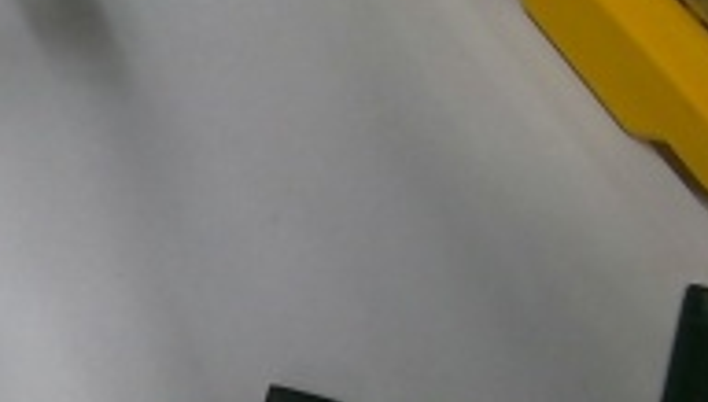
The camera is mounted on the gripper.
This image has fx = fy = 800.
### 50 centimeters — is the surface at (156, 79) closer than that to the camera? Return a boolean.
True

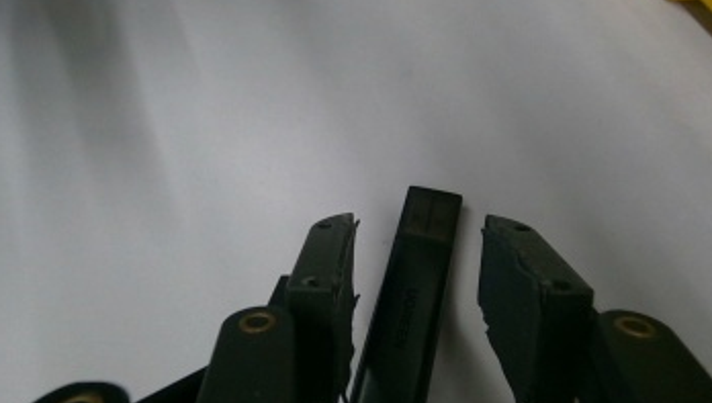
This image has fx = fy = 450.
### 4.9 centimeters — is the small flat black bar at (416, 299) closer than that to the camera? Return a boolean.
False

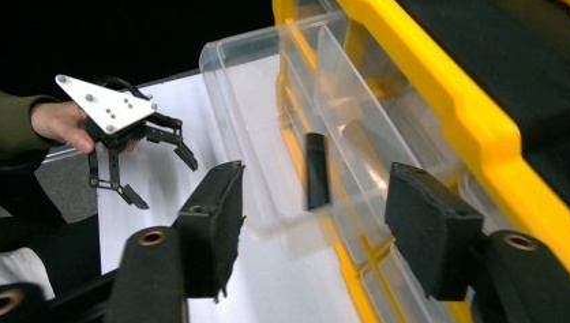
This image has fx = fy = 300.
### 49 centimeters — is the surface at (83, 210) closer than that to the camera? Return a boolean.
False

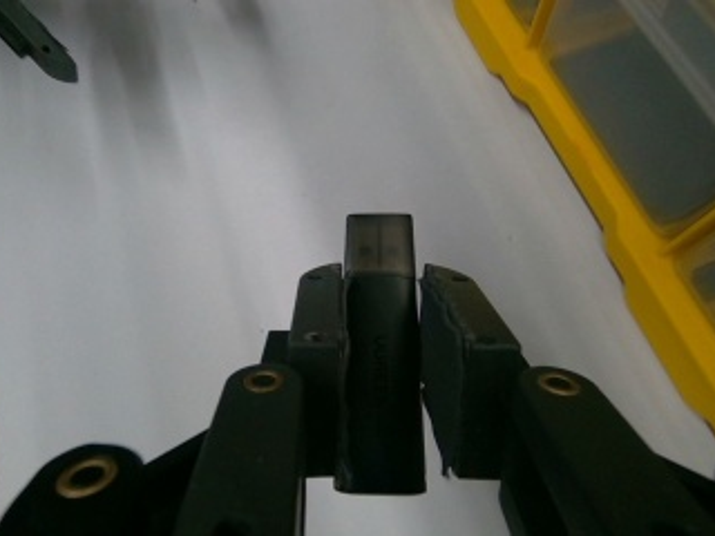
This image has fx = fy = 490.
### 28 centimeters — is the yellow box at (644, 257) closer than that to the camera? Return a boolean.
True

